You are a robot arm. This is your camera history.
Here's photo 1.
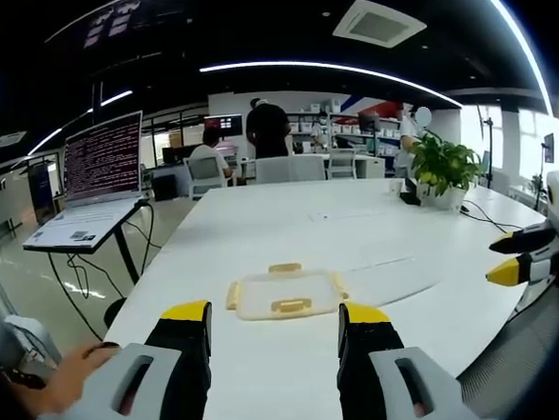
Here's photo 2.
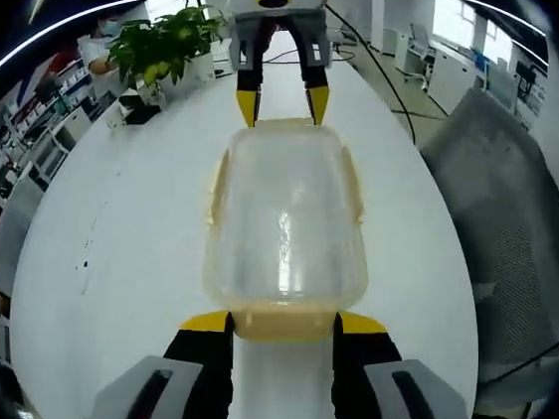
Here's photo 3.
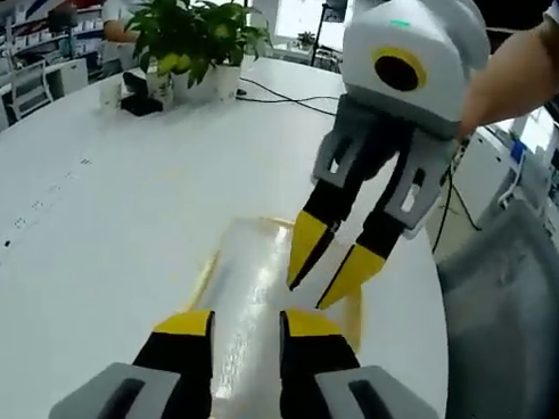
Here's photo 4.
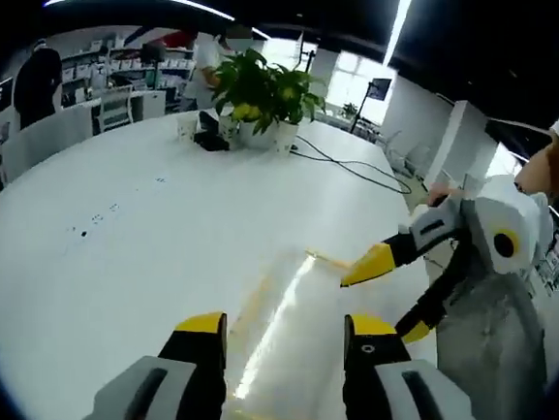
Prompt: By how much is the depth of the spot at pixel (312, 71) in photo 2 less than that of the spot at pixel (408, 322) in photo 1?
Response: 6.1 cm

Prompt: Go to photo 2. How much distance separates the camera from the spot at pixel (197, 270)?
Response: 22.6 cm

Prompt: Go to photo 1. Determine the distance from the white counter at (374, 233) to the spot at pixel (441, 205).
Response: 46.2 cm

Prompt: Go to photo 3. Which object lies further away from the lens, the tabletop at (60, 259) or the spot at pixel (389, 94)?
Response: the tabletop at (60, 259)

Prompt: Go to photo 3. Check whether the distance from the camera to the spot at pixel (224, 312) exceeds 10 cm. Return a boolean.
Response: true

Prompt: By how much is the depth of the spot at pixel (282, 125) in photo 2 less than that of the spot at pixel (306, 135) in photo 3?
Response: 32.4 cm

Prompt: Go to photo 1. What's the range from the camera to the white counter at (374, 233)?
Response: 52.9 cm

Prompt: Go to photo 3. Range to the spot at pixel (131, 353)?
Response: 15.1 cm

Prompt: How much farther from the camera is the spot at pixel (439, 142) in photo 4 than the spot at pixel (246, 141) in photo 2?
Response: 376.2 cm

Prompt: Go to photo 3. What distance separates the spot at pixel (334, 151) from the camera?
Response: 15.0 cm

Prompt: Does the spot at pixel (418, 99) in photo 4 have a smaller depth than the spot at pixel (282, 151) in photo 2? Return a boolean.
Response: false

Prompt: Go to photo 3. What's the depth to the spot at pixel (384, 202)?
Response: 13.0 cm

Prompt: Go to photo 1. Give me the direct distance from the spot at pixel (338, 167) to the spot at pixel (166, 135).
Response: 495.9 cm

